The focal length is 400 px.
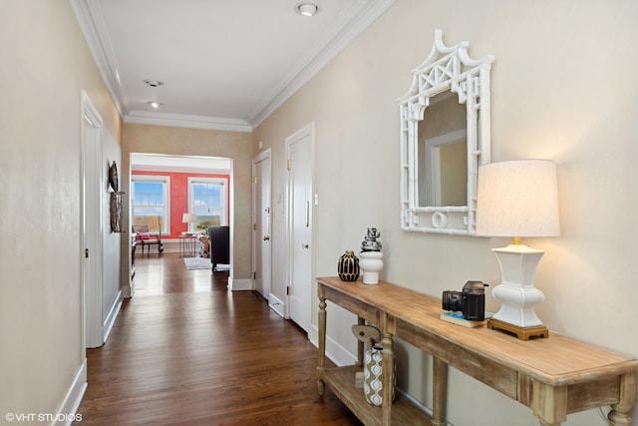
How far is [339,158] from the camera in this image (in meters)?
3.24

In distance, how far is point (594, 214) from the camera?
54.3 inches

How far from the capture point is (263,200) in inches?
225

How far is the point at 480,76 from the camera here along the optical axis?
179 cm

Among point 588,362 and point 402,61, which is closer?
point 588,362

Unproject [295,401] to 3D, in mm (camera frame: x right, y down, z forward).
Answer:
(-152, 1224, 2621)

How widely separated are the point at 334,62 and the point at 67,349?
9.22ft

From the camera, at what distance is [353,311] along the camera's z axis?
228cm

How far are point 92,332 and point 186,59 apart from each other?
2.62 m

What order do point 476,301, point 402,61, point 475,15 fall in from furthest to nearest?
1. point 402,61
2. point 475,15
3. point 476,301

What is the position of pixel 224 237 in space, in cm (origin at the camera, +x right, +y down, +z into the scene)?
(-189, 50, 809)

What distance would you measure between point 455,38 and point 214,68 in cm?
270

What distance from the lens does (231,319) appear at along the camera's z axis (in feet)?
15.0

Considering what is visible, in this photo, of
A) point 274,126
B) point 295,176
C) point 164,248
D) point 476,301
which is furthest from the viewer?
point 164,248

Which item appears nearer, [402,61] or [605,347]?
[605,347]

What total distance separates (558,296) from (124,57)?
3.92 m

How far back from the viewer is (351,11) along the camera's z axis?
2.82 meters

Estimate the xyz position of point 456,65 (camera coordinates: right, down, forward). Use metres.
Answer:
(0.66, -0.71, 1.93)

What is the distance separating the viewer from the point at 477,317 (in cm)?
152

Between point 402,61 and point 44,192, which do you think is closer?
point 44,192

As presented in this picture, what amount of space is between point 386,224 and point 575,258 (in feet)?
4.06

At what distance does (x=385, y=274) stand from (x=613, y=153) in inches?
58.8

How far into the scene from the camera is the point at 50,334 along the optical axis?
6.84 ft
